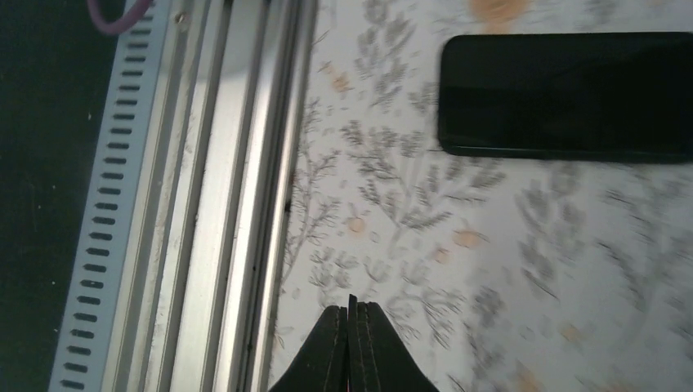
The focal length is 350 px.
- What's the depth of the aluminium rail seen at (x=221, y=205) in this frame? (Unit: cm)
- I'd estimate 23.7 centimeters.
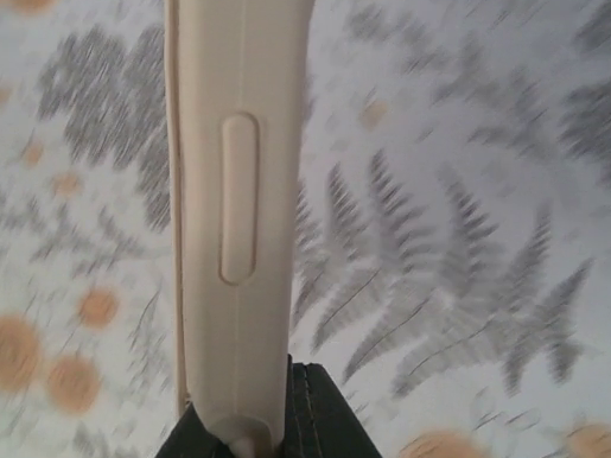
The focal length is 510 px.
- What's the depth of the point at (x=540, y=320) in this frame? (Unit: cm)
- I'd estimate 21.5 centimeters.
